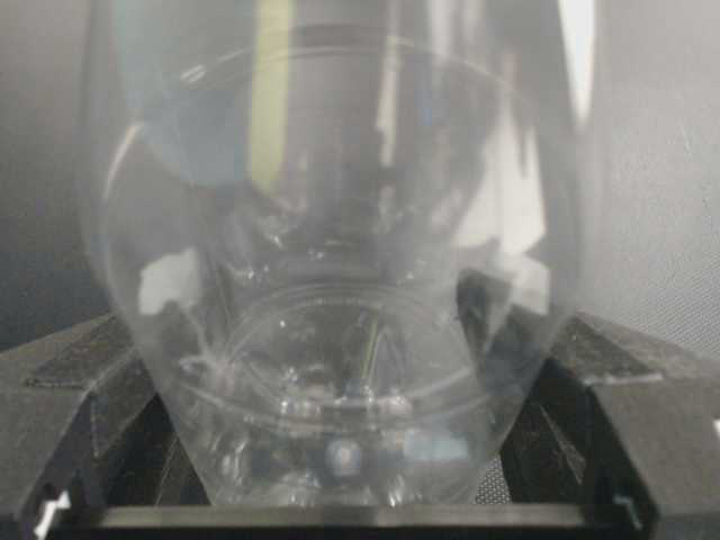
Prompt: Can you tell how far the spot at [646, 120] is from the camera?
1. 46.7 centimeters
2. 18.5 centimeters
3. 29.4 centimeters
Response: 2.

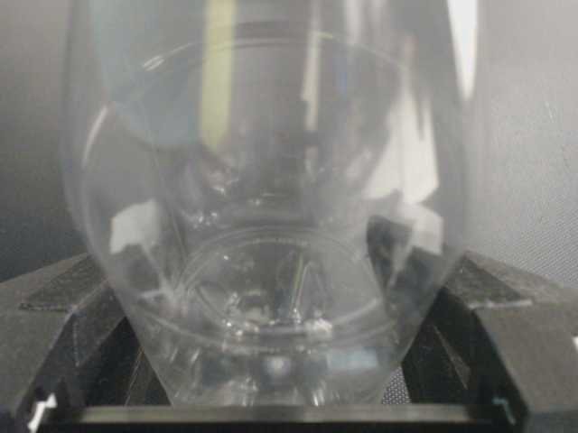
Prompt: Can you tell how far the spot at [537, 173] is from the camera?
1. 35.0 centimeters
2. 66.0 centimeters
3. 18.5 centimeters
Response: 3.

